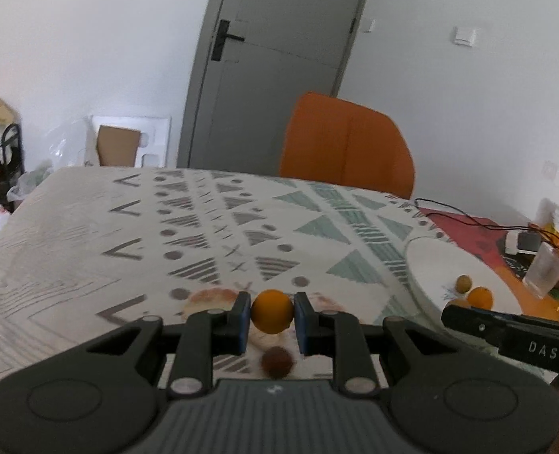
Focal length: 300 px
How far is the surface at (412, 151) from where the picture was taken, in cm? 120.0 cm
Is it the surface at (87, 47) or the small orange citrus near (272, 311) that's closer to the camera? the small orange citrus near (272, 311)
Say how far the dark brown fruit near (276, 363) is from the small orange citrus near (272, 311). I need it in cm. 8.8 cm
distance the surface at (87, 47) and the surface at (394, 141)
I need it in cm. 153.1 cm
Let me know the depth of the surface at (343, 91). I need it in cm. 165.5 cm
Find the depth of the dark brown fruit near (276, 363). I need it in cm. 20.0 cm
Distance between the surface at (491, 225) and the surface at (412, 151) please
I need it in cm. 57.4 cm
